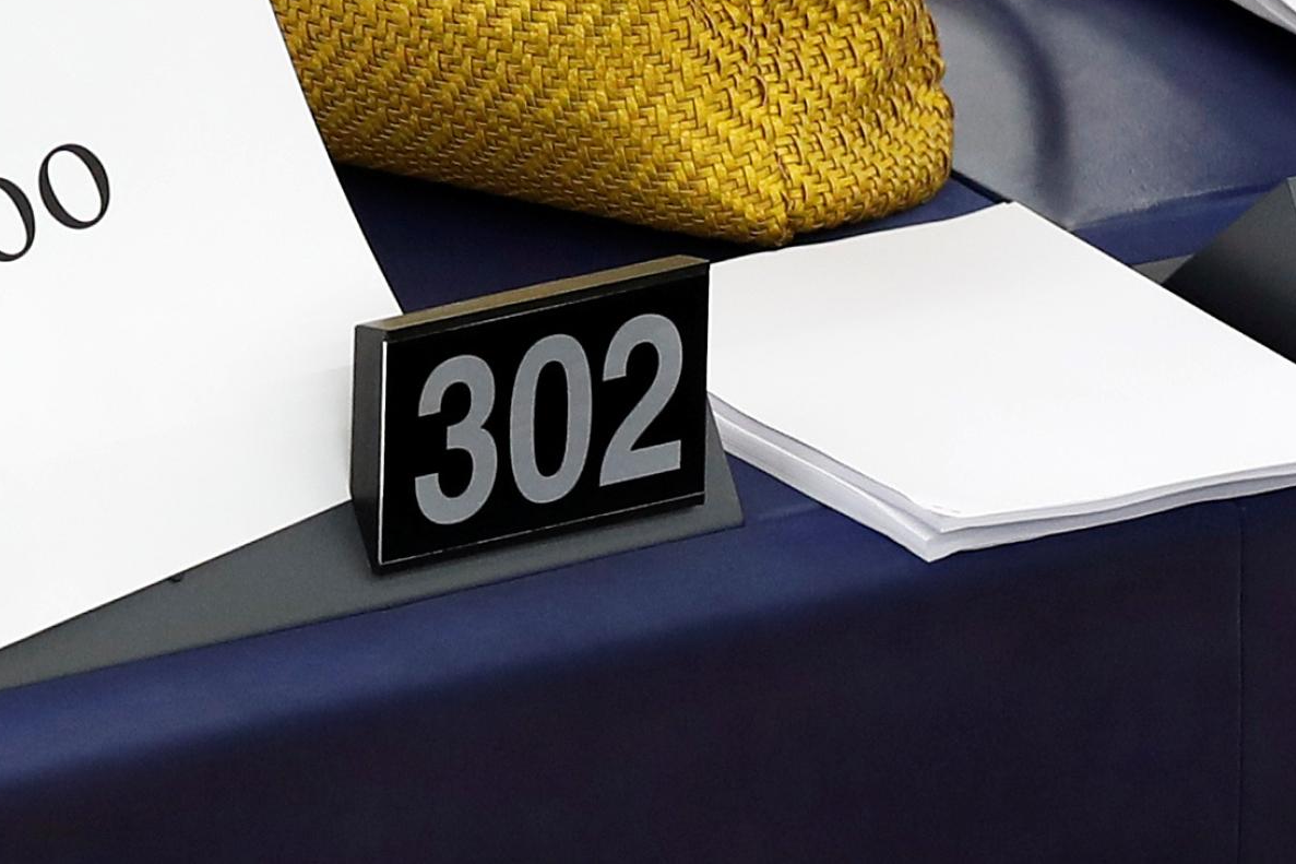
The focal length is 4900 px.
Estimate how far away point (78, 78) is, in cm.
142.1
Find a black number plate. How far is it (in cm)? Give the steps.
Pixel: (531, 411)
Edge pixels: (352, 482), (703, 345)
Apparent span = √((703 - 352)² + (482 - 345)²) = 377 px
Physical span ≈ 11.1 cm
Depth = focal length · physical span / apparent span = 4900 · 11.1 / 377 = 144.3 cm
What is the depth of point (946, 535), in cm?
144.6
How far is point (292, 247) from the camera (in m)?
1.45
